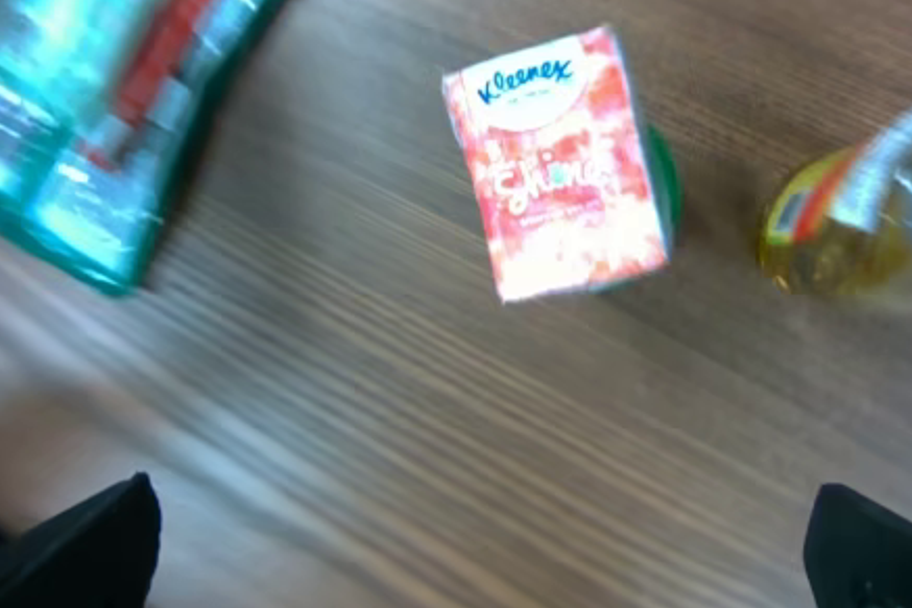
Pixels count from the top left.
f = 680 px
Input: Which way, and how far, should the hand shift sideways to be centered on the packet at pixel (568, 164)?
Output: 2.5 centimetres to the right
Input: i need the depth for the packet at pixel (568, 164)
Output: Roughly 20.1 centimetres
